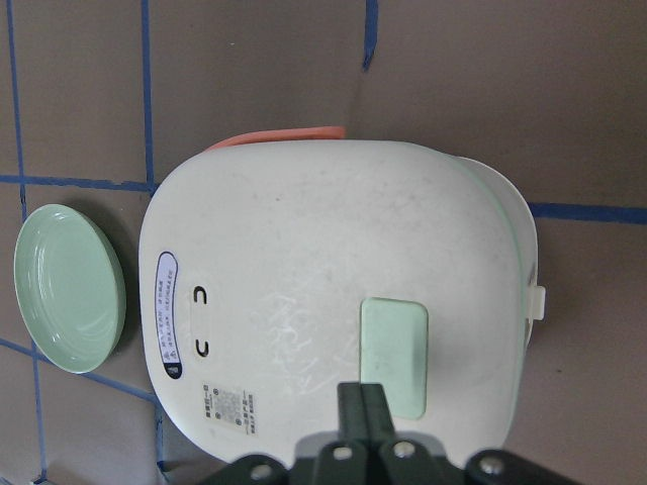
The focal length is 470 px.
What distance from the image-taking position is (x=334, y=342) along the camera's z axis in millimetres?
187

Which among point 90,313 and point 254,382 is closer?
point 254,382

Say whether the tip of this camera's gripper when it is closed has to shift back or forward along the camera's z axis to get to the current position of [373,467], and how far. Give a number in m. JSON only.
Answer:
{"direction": "back", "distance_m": 0.048}

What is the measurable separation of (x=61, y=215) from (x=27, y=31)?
0.229 m

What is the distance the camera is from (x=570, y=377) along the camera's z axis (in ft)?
1.049

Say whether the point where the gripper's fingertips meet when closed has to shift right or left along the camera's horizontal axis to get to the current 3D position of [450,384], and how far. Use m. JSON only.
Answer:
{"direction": "right", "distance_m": 0.034}

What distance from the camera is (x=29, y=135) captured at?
58.7 cm

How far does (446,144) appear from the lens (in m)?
0.341

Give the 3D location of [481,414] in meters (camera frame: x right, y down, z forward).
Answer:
(0.058, 0.064, 0.174)

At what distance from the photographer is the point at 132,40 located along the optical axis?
18.87 inches

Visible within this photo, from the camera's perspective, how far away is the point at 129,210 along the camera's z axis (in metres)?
0.514

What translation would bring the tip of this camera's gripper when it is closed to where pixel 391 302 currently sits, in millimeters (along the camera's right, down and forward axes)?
(13, -35, 15)

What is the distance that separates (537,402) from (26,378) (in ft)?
2.193

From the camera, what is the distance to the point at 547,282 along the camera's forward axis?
0.319m

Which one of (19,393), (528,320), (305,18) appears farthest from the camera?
(19,393)

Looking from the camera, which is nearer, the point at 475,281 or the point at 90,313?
the point at 475,281

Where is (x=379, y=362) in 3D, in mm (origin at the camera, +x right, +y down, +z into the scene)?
(21, 46, 180)

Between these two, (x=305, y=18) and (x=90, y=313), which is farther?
(x=90, y=313)

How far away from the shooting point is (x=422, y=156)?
182mm

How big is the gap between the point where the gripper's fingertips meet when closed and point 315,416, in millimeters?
42

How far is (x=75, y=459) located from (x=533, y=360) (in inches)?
23.82

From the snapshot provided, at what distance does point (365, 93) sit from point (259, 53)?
0.109m

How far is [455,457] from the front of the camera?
0.590 feet

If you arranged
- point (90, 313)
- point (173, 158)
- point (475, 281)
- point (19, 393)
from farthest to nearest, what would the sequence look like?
point (19, 393) > point (90, 313) > point (173, 158) > point (475, 281)

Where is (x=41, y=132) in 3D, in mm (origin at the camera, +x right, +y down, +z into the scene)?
(-347, -134, 573)

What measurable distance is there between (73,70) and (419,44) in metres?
0.405

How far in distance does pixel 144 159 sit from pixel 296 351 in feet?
1.220
